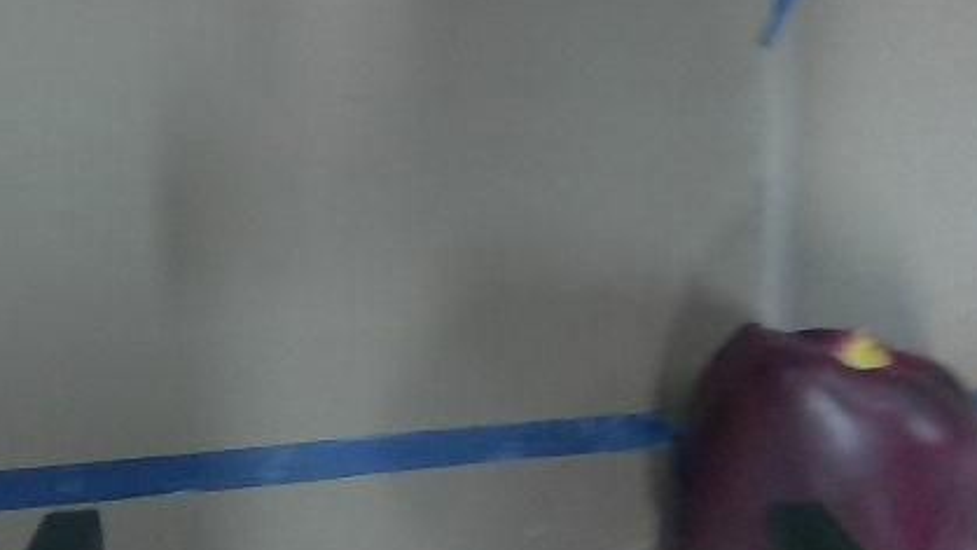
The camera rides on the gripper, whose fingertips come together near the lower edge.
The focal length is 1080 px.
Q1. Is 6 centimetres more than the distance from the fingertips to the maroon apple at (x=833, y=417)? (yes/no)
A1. No.

